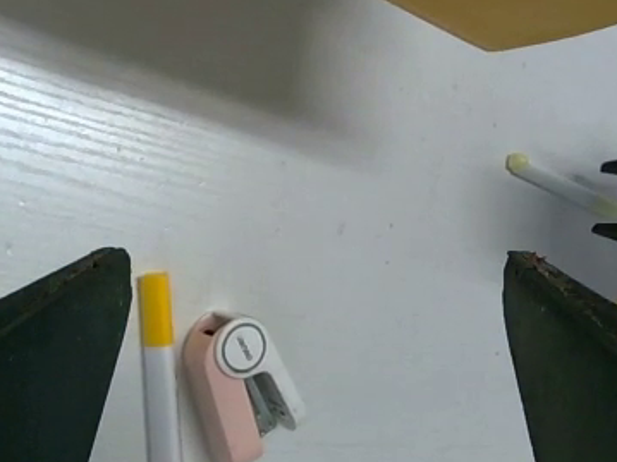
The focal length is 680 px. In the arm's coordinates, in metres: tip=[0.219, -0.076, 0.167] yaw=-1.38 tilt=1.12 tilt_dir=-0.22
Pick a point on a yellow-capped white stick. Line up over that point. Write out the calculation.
Yellow-capped white stick: pixel (160, 414)
Going straight down, the gripper lands at: (76, 253)
Gap right in the image ≈ 0.038 m
Gap up in the image ≈ -0.069 m
Image right, in the arm's axes = (cos(yaw), sin(yaw)) = (cos(-1.38), sin(-1.38)) = (0.190, -0.982)
Image up, in the arm's axes = (-sin(yaw), cos(yaw)) = (0.982, 0.190)
Move = gap right * image right + gap up * image up = 0.038 * (0.190, -0.982) + (-0.069) * (0.982, 0.190) = (-0.061, -0.050) m
Goal = tip + move = (0.219, -0.076) + (-0.061, -0.050) = (0.158, -0.126) m
Distance to move = sqrt((-0.061)^2 + (-0.050)^2) = 0.079 m
Lined up before the move (within 0.02 m)? 0.079 >= 0.02, so no
